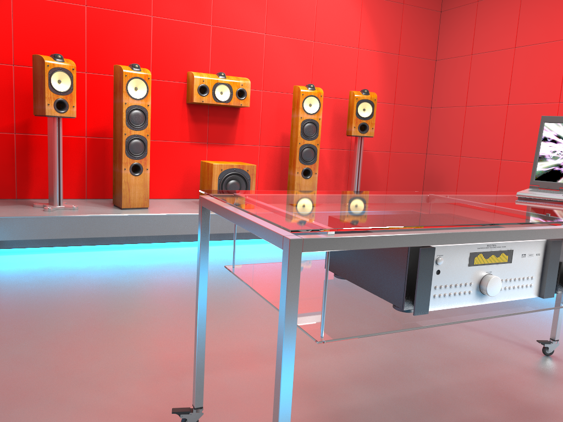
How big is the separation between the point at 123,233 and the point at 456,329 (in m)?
2.23

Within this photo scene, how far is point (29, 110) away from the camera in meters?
3.69

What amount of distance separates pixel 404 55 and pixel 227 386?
4.32 meters

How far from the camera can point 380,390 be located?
1.67m

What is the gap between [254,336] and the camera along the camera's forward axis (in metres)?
2.07

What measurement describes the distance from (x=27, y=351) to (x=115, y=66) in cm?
235

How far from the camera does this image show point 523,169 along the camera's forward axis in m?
4.29

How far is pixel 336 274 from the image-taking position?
1266 millimetres

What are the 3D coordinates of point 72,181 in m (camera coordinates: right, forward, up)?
(-1.67, 3.90, 0.24)

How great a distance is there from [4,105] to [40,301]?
1.99m

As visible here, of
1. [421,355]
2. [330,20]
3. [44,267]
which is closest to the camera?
[421,355]

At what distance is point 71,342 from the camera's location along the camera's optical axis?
1.91 m

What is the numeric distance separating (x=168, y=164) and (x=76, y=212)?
41.2 inches

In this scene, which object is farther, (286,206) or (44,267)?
(44,267)

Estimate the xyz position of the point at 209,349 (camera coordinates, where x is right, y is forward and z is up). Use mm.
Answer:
(-283, 1920, -545)

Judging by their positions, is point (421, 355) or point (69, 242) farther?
point (69, 242)

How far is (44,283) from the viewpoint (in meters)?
2.59

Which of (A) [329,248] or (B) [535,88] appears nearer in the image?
(A) [329,248]

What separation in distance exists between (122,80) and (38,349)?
7.04 feet

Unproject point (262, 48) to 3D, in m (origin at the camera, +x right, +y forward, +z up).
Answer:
(-0.17, 4.39, 1.47)

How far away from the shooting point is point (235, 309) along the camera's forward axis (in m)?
2.37

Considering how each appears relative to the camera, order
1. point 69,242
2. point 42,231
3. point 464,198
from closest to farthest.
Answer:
point 464,198 → point 42,231 → point 69,242

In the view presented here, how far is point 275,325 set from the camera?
2200 millimetres
